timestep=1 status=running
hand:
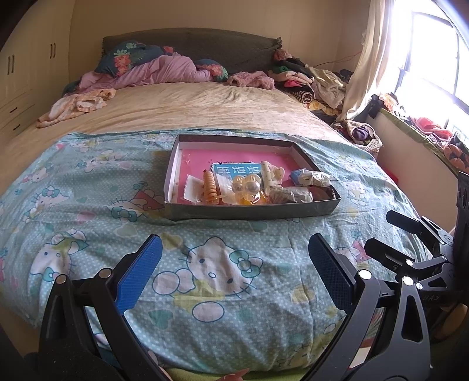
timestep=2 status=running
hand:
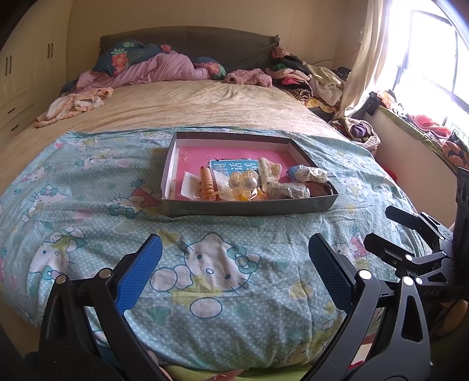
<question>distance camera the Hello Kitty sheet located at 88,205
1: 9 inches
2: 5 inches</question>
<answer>1</answer>
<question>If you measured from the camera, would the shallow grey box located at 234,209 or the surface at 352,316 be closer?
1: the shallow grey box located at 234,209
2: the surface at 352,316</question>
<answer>2</answer>
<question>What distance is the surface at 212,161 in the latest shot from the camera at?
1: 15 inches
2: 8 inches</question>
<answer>1</answer>
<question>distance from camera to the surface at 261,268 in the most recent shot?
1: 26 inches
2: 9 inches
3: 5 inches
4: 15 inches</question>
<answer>2</answer>
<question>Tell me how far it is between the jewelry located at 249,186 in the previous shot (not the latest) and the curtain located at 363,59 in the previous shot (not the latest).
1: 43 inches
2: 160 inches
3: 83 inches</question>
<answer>3</answer>
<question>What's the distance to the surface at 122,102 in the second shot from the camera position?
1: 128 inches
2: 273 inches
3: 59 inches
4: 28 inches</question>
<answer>4</answer>
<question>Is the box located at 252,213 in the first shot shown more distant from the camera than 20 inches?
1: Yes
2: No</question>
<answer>2</answer>
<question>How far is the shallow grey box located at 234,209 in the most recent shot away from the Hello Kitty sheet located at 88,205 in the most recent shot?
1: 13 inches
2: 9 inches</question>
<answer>2</answer>
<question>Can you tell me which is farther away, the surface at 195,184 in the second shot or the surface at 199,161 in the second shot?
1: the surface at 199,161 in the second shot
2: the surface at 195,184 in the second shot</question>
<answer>1</answer>
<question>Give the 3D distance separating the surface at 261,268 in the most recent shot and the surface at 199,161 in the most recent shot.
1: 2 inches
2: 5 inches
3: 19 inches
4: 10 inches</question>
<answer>4</answer>
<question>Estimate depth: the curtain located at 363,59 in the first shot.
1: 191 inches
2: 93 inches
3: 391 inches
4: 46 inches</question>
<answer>4</answer>
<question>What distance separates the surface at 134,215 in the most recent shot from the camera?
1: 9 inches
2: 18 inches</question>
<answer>1</answer>
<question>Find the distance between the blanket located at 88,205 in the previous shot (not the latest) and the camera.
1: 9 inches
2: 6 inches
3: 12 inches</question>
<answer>1</answer>
